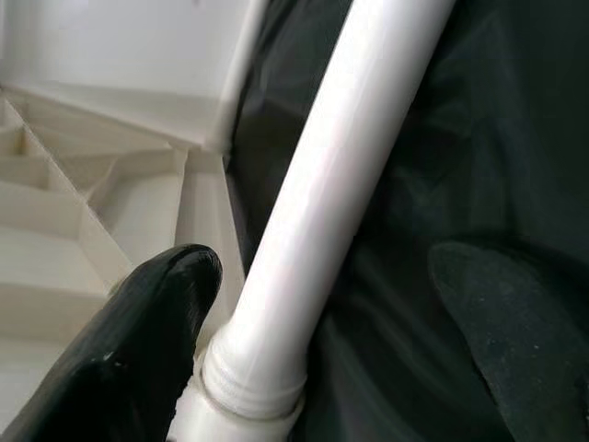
camera range to pixel (x=490, y=307) - 7.7 cm
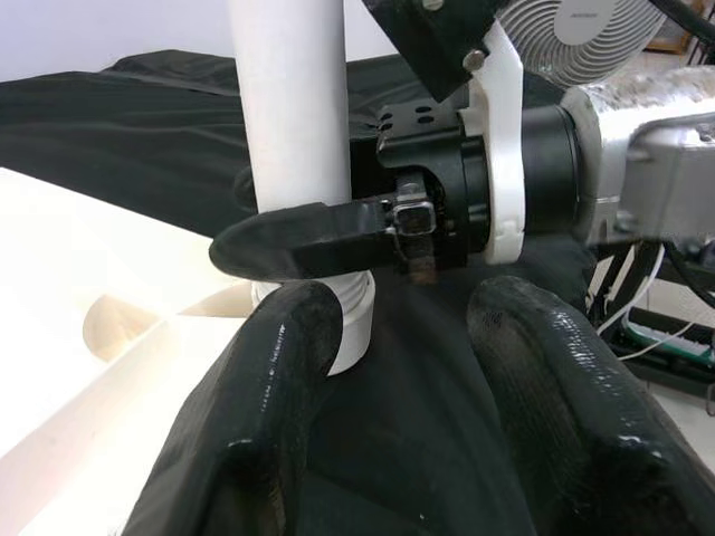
camera range to the table leg at (x=291, y=111) - 14.4 cm
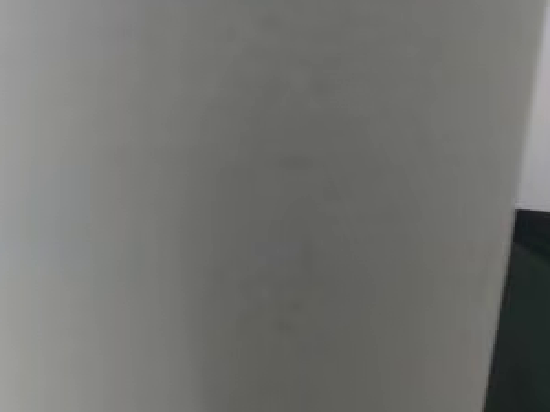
camera range to the tube at (x=233, y=193) - 4.6 cm
